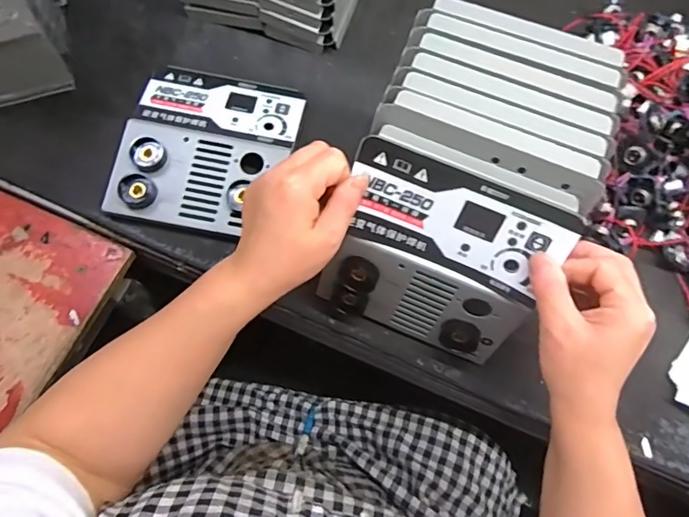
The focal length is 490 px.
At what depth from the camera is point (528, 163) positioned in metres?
0.32

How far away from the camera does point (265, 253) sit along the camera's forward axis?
316 millimetres

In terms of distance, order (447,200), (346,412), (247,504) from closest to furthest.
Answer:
1. (247,504)
2. (447,200)
3. (346,412)

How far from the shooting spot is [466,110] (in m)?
0.33

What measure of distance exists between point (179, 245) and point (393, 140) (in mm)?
234

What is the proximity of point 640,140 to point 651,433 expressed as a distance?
10.28 inches

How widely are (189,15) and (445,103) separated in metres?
0.35

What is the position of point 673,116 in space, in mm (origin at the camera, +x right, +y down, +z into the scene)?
(307, -133, 462)

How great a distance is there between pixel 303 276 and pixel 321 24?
308 millimetres

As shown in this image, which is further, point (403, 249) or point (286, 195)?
point (403, 249)

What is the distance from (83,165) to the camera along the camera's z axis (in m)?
0.48

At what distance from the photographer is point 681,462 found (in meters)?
0.41

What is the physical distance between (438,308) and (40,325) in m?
0.36

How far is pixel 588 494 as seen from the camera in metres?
0.30

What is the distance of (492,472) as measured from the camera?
1.681 feet

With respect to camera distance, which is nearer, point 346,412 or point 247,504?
point 247,504

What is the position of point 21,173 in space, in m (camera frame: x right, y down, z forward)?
(-0.314, -0.082, 0.480)

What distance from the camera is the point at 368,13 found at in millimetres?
560

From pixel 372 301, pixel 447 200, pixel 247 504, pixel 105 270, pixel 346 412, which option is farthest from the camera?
pixel 346 412

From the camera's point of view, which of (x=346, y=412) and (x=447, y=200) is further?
(x=346, y=412)

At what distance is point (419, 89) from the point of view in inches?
12.87

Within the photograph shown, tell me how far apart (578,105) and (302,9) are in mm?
297

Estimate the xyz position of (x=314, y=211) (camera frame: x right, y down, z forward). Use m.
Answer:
(-0.020, -0.031, 0.324)
